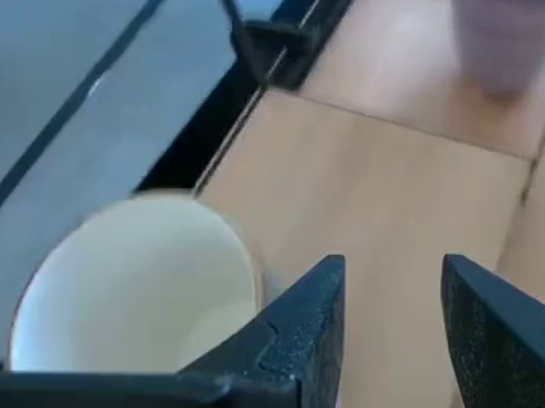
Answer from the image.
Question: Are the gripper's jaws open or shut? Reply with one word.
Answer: Open

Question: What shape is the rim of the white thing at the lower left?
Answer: Round

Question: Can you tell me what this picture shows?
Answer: A blurry close-up shows dark gripper jaws beside a white cup-like container, with a pale wood-look surface, a grey surface, and a pinkish-purple object in the upper right corner.

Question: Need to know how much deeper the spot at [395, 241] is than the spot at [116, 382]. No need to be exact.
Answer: 259 mm

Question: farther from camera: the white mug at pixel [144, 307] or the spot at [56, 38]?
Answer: the spot at [56, 38]

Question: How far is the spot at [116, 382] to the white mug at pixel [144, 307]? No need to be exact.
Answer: 152 mm

